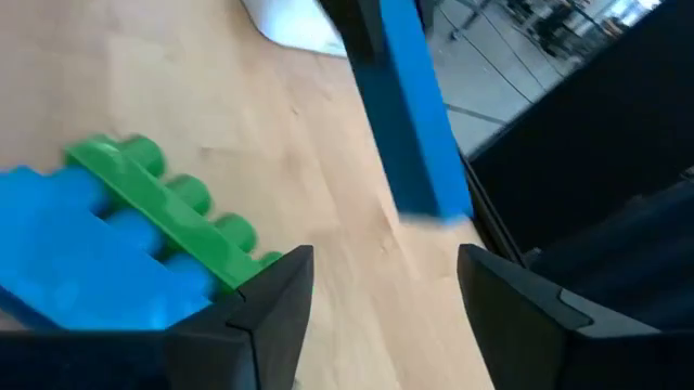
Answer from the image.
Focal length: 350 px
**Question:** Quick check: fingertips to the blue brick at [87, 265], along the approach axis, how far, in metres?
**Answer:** About 0.02 m.

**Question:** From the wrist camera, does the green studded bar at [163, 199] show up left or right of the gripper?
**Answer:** Left.

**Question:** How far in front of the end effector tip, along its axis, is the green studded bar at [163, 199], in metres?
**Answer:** About 0.06 m.

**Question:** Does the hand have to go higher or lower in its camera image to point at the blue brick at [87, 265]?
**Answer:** Down.

